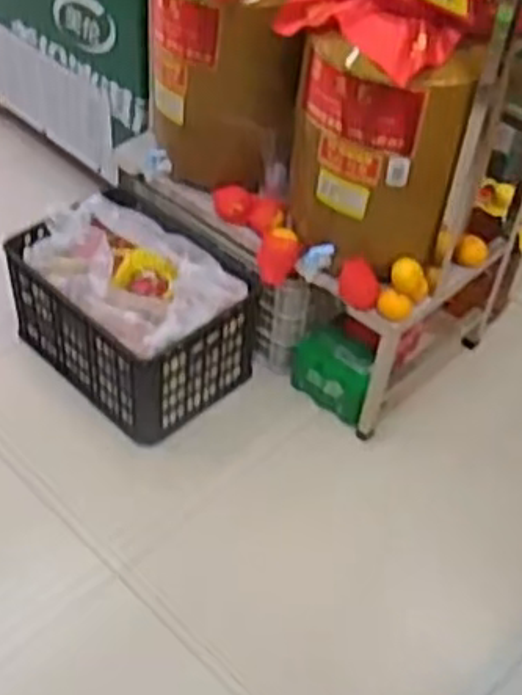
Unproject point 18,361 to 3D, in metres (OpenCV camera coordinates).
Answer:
(-0.523, 0.029, 1.975)

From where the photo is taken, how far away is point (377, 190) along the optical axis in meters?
1.592

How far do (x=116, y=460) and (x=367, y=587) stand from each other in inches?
21.20

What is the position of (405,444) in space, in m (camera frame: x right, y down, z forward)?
(0.286, 0.193, 1.907)

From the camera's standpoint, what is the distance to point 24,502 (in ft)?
5.692

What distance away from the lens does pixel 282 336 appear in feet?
6.522

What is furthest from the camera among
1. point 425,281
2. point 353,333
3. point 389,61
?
point 353,333

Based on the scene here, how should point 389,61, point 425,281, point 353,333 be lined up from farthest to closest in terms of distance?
point 353,333
point 425,281
point 389,61

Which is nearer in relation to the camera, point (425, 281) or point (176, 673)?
point (176, 673)

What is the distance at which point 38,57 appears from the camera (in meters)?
2.251

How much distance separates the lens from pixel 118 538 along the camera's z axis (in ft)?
5.642

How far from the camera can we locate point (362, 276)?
167.9cm

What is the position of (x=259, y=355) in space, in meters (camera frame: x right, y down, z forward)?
(-0.006, 0.015, 2.042)

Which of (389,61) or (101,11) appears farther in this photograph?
(101,11)

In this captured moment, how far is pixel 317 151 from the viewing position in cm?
163.8

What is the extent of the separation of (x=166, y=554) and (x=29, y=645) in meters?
0.305

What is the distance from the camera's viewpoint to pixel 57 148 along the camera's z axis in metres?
2.508

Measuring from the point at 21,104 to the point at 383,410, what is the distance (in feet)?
4.155

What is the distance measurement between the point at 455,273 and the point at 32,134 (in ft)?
4.391

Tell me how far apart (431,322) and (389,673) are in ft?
2.462

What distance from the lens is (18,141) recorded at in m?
2.536

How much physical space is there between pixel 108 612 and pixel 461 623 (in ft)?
2.110
